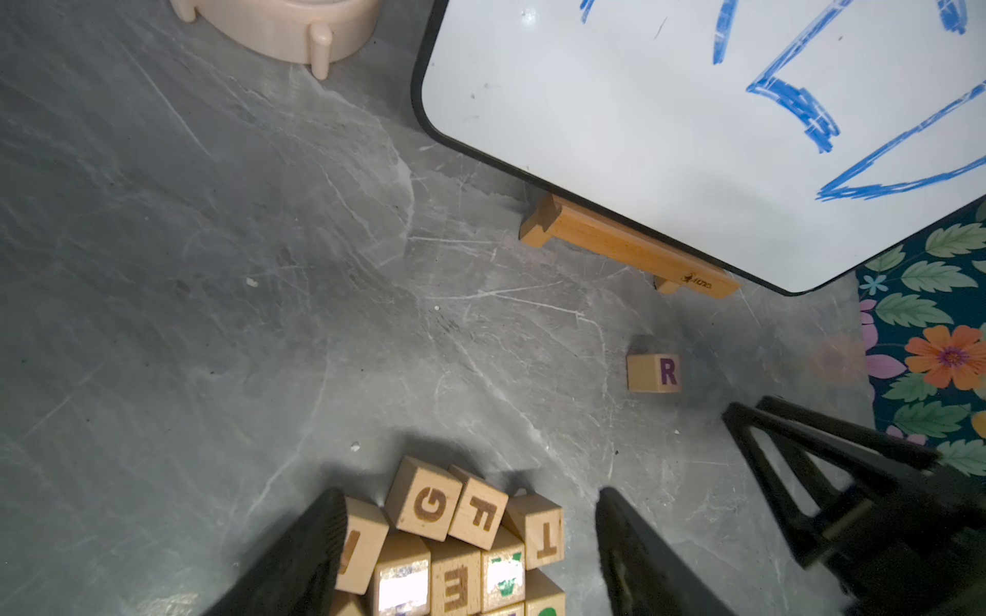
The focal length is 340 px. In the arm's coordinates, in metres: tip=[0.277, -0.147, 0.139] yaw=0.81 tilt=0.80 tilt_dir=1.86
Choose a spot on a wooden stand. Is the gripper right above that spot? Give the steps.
Wooden stand: pixel (563, 221)
Spot straight below the gripper: (382, 442)
Gap right in the picture ≈ 0.094 m
Gap up in the picture ≈ 0.126 m
Picture right, in the arm's axes = (cos(yaw), sin(yaw)) = (cos(0.81), sin(0.81)) = (0.689, 0.724)
Picture up, in the arm's axes = (-sin(yaw), cos(yaw)) = (-0.724, 0.689)
Move = gap right × picture right + gap up × picture up = 0.094 × (0.689, 0.724) + 0.126 × (-0.724, 0.689) = (-0.026, 0.155) m
Goal = tip + move = (0.277, -0.147) + (-0.026, 0.155) = (0.251, 0.008) m
Distance to move = √((-0.026)² + 0.155²) = 0.157 m
Lined up (within 0.02 m)? 0.157 ≥ 0.02, so no
